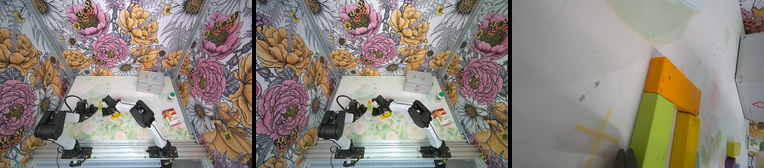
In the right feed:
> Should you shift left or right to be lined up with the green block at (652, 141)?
right
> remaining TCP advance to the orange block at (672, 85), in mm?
40
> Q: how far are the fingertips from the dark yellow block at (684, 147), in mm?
72
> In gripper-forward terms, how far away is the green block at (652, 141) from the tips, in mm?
7
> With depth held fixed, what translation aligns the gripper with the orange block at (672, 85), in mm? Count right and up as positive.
(38, 29)
